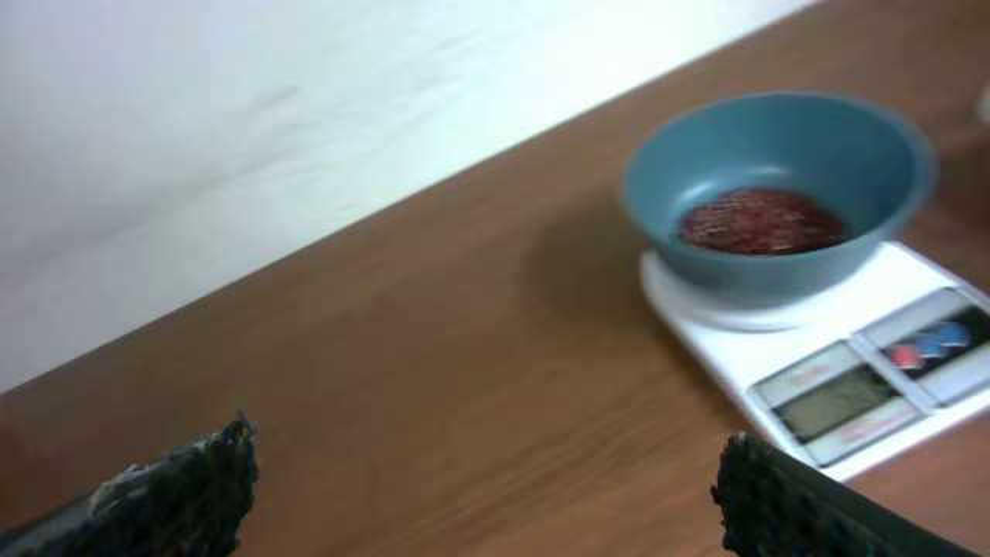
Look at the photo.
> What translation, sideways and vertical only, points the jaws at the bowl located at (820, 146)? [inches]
right by 9.1 / up by 0.1
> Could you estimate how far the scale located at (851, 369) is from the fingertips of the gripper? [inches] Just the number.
11.4
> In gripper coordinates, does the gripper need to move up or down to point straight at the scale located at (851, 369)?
down
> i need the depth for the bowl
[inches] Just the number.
13.9
